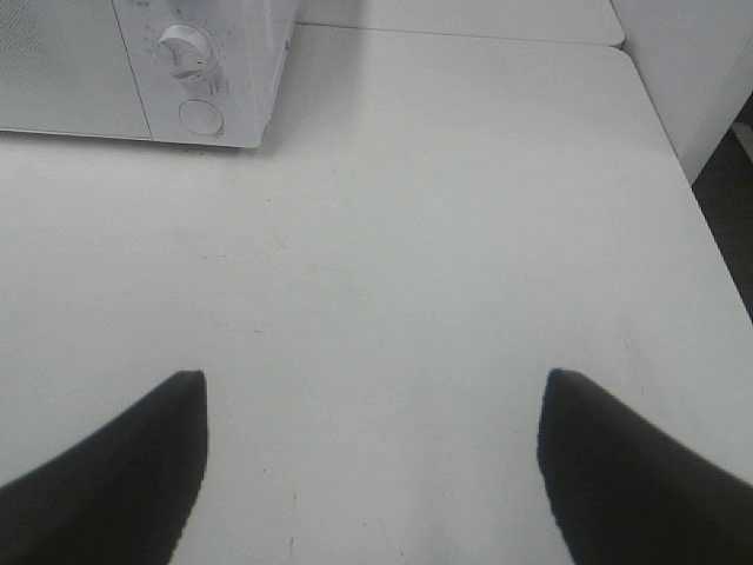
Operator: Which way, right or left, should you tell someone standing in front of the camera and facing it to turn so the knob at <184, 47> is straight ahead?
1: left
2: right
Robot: 2
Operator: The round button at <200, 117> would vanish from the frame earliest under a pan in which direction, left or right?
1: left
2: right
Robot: 2
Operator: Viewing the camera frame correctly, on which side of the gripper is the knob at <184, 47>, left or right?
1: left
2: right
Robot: 1
